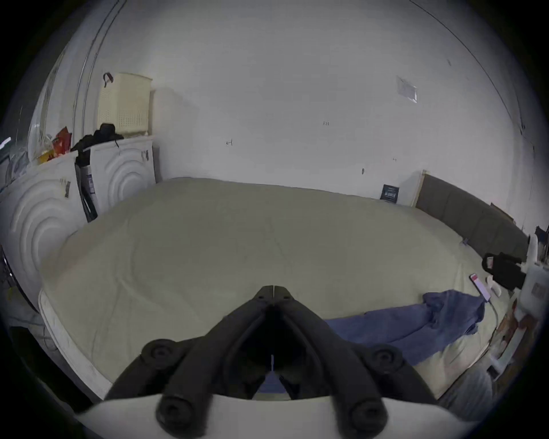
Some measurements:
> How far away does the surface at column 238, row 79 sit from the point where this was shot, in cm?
~80.0 centimeters.
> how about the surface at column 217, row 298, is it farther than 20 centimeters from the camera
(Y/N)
Y.
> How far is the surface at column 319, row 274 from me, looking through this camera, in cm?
~36.4 centimeters.
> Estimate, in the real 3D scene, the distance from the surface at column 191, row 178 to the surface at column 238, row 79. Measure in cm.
~77.6 centimeters.
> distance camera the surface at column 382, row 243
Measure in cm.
~50.5 centimeters.
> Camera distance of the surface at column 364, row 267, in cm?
~39.1 centimeters.
